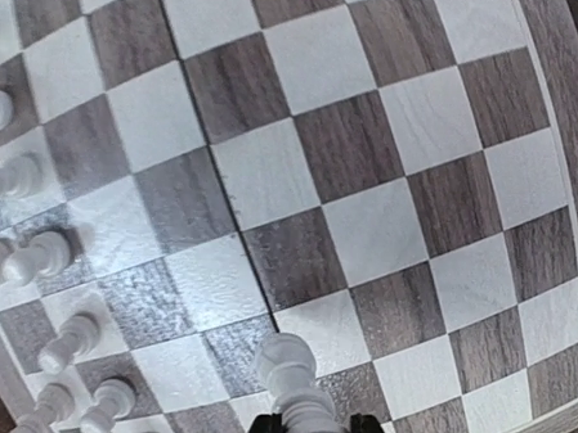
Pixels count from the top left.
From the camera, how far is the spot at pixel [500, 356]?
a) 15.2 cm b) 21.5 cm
a)
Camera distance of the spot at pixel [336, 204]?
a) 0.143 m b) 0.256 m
a)
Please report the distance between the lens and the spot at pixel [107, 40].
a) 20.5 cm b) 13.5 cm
b)
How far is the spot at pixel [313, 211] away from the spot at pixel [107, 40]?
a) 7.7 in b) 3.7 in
b)
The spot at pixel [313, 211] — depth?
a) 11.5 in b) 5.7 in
b)
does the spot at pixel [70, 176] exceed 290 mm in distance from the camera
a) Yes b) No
b)
